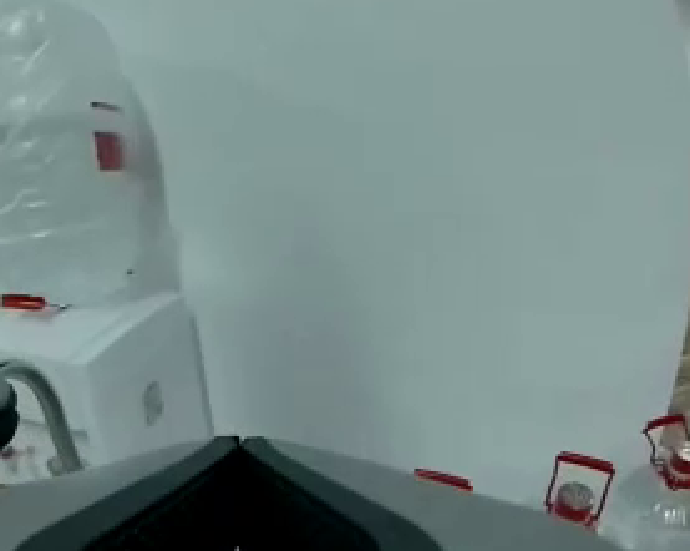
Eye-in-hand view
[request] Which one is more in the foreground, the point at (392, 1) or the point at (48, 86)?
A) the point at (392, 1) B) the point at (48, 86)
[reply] B
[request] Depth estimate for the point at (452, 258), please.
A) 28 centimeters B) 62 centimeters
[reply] B
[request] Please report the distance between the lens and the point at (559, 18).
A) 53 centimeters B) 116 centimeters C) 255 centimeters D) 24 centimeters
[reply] A
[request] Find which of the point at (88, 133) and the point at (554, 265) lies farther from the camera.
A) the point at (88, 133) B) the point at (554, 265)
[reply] B
